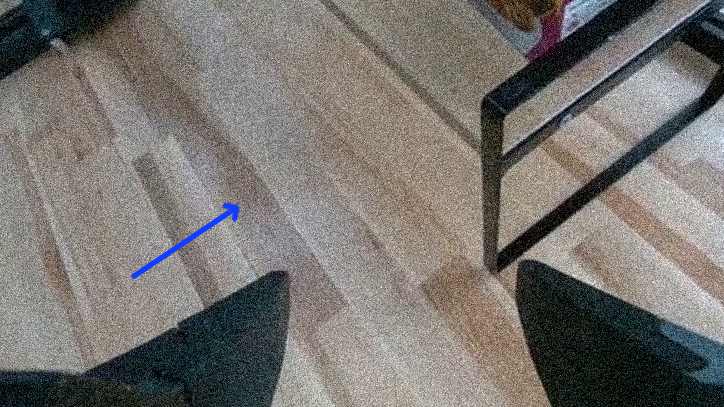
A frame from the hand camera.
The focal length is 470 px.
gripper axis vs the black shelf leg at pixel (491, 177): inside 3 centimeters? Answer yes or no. no
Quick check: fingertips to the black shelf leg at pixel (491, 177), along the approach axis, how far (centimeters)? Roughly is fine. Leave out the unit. 9
